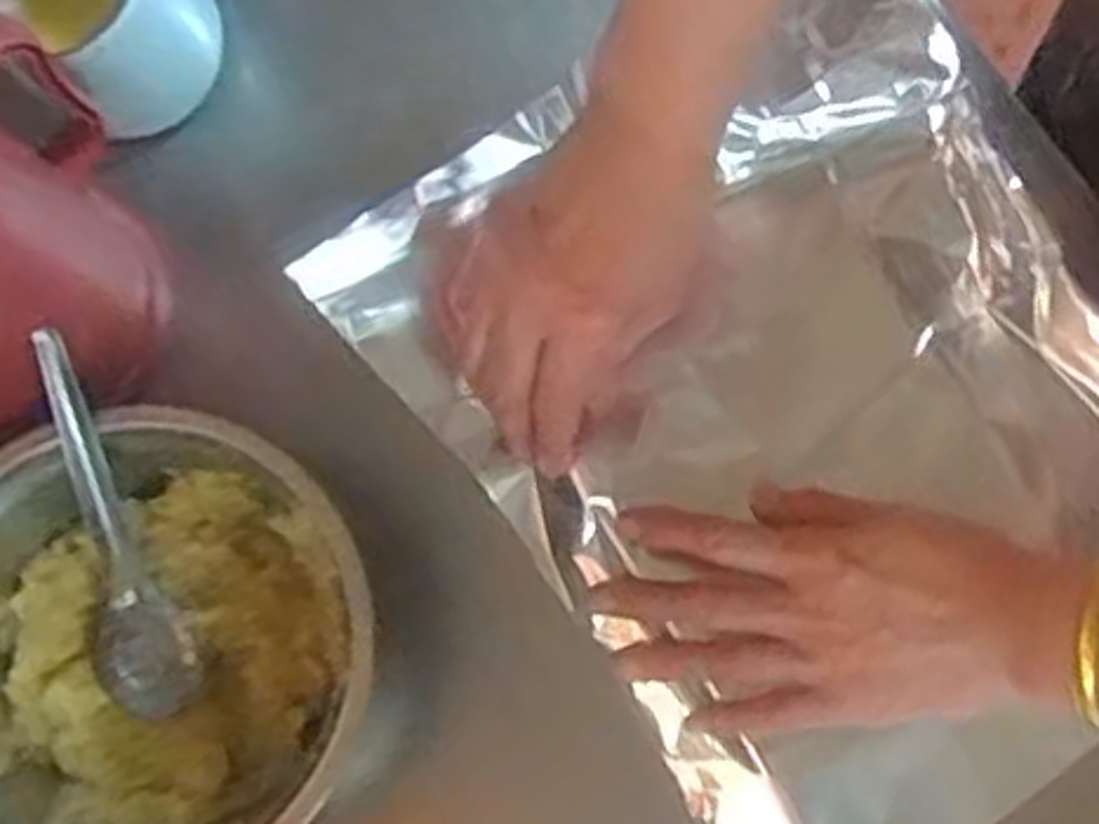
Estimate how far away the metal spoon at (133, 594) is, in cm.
56.6
